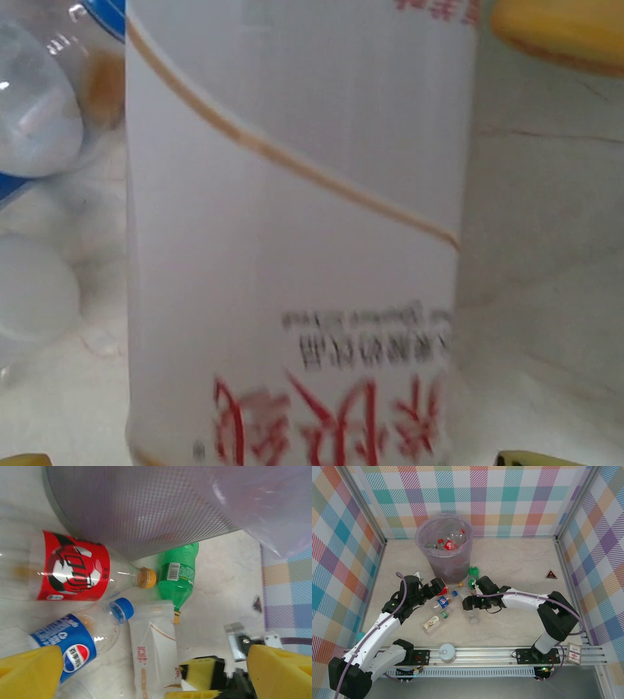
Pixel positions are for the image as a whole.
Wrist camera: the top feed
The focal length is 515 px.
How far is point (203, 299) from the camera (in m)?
0.078
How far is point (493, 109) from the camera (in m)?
0.113
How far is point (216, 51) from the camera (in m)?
0.072
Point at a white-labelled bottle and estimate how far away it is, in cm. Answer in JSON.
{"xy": [297, 298], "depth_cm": 7.3}
